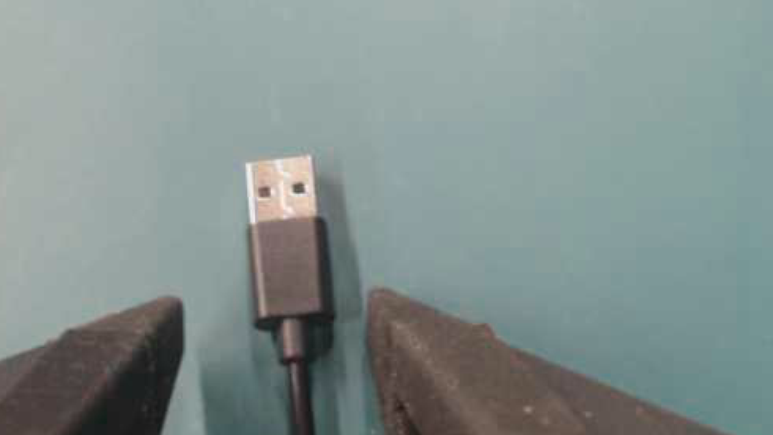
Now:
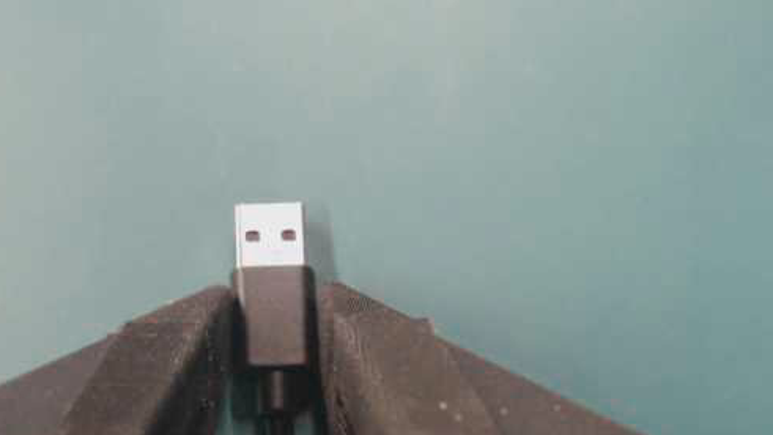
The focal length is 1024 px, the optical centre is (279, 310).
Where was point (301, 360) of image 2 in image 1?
moved
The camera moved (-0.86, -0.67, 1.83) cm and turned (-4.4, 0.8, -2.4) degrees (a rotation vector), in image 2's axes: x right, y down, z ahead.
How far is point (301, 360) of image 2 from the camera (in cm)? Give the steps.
In image 1: it moved, so can't triangulate
Depth ≈ 16.2 cm
